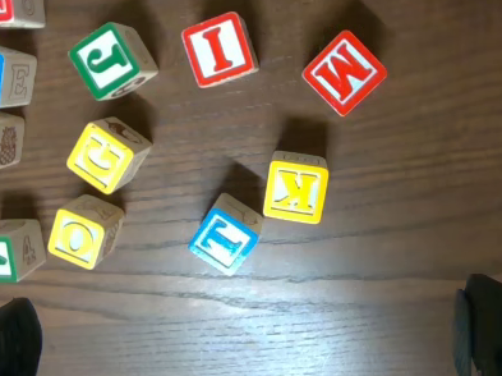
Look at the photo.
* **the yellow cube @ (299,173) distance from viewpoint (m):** 0.211
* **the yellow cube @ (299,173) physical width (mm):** 31
